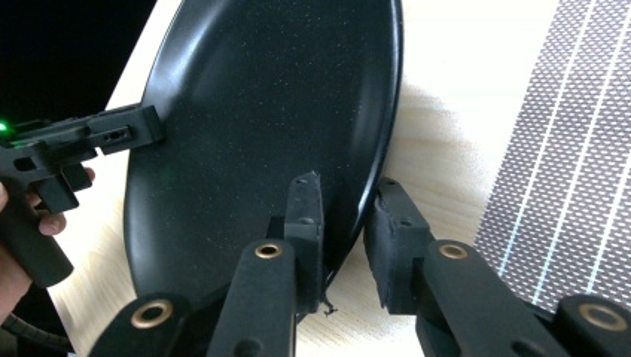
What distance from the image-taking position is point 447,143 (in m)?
0.153

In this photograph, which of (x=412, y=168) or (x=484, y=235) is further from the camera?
(x=412, y=168)

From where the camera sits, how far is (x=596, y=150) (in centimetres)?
11.9

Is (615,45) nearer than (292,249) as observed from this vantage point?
No

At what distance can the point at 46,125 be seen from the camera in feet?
0.730

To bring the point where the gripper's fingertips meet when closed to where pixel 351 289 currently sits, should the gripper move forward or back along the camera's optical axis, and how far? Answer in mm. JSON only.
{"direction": "forward", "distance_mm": 46}

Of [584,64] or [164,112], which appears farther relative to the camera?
[164,112]

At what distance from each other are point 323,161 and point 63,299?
14.29 inches

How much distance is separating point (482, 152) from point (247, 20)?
153 mm

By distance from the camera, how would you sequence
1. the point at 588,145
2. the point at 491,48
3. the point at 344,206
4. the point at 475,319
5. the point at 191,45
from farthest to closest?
the point at 191,45
the point at 491,48
the point at 588,145
the point at 344,206
the point at 475,319

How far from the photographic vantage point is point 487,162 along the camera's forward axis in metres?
0.140

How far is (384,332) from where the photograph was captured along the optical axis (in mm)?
143

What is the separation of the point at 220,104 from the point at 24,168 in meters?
0.111

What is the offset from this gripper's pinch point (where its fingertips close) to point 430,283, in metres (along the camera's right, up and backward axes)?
(0.014, -0.014, 0.048)

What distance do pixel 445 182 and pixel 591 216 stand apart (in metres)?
0.053

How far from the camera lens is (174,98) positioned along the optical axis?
23.2cm

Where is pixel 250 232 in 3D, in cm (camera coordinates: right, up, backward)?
(-3.3, -2.8, -16.8)

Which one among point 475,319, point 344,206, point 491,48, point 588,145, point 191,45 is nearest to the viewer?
point 475,319

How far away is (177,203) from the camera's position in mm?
213

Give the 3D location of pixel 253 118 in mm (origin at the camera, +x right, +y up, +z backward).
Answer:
(-35, 34, -185)

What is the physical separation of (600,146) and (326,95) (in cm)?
10.5

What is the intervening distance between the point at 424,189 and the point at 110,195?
335 mm

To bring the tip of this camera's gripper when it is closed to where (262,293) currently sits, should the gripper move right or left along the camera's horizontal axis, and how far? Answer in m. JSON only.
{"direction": "left", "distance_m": 0.018}

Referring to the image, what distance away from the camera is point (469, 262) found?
6.6 cm

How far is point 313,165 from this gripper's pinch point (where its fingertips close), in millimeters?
32

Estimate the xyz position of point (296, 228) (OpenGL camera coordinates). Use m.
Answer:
(-0.004, -0.012, -0.075)

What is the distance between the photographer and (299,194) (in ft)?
0.295
